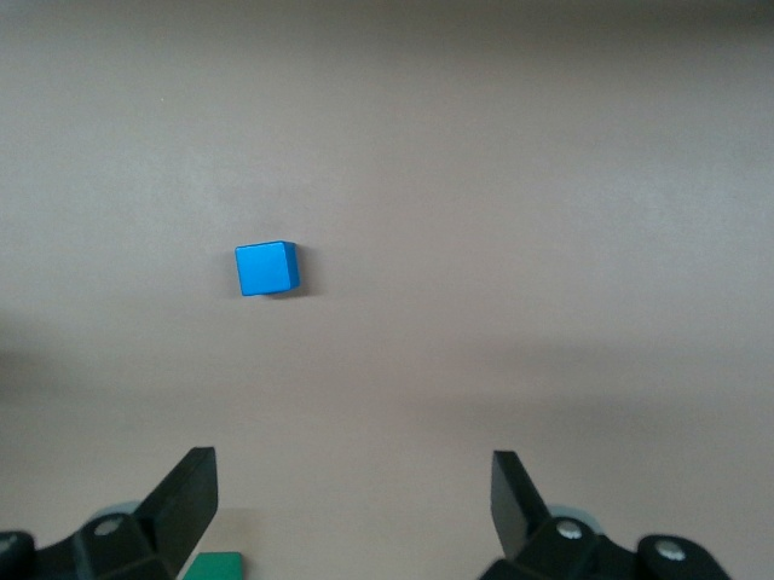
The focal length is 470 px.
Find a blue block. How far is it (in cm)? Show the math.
Pixel: (267, 266)
Edges: (264, 242), (271, 293)
Apparent span = sqrt((271 - 264)^2 + (293 - 242)^2) = 51 px
True span: about 4.9 cm
Distance = focal length * true span / apparent span = 470 * 4.9 / 51 = 45.2 cm
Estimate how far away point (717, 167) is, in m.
0.49
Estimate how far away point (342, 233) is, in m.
0.50
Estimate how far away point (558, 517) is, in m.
0.11
